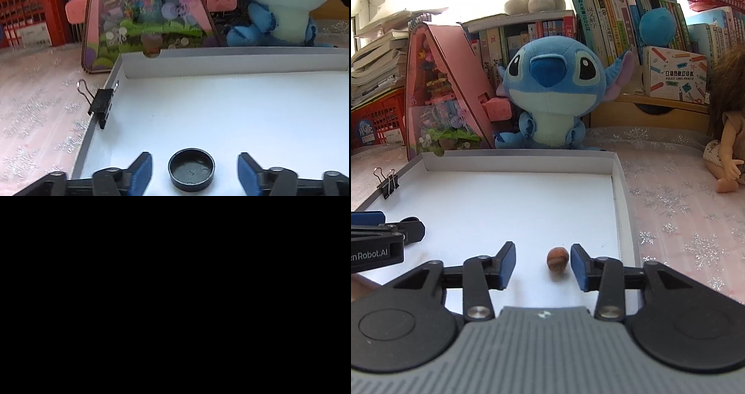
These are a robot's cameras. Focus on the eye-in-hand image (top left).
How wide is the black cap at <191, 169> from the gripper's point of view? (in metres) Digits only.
0.033
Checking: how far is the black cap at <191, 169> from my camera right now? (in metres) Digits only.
0.180
